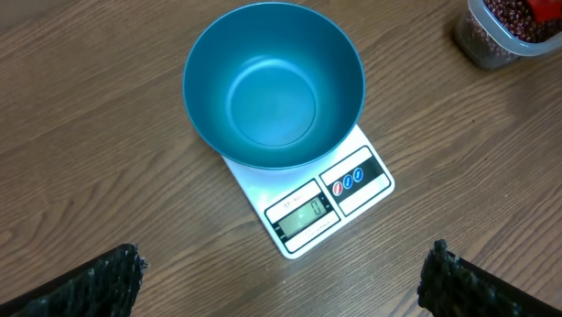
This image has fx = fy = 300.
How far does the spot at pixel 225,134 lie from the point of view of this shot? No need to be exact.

The depth is 32 centimeters.

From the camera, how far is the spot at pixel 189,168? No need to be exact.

Around 35 centimeters.

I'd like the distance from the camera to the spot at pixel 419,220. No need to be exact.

Maybe 35 centimeters.

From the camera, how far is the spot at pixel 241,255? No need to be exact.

Estimated at 33 centimeters.

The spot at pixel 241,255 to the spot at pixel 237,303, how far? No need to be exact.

5 centimeters or so.

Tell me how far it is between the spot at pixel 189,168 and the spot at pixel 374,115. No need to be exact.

That's roughly 24 centimeters.

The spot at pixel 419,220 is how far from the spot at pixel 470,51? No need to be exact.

Close to 24 centimeters.

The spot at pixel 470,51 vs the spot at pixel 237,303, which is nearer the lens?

The spot at pixel 237,303 is nearer the lens.

